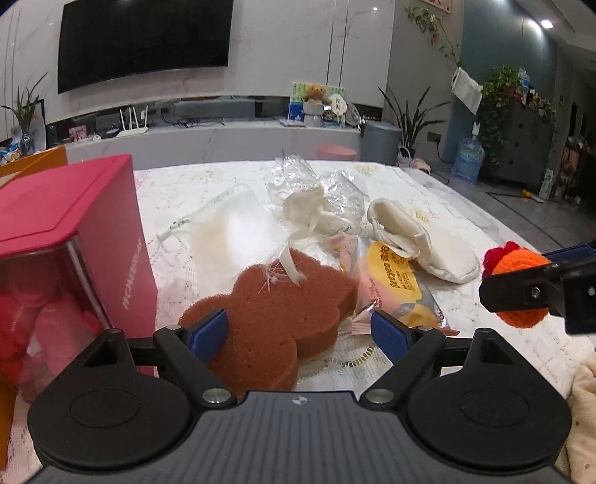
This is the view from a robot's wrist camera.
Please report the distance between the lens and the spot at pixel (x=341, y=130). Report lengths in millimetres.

Approx. 1666mm.

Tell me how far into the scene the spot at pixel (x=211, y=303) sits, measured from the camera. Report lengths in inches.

Approx. 6.1in.

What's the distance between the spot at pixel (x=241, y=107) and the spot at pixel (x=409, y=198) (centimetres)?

Approx. 159.7cm.

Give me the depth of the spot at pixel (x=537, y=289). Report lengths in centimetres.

Approx. 8.2cm.

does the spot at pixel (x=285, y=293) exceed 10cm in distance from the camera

Yes.

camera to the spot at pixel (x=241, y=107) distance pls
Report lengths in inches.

Approx. 65.6in.

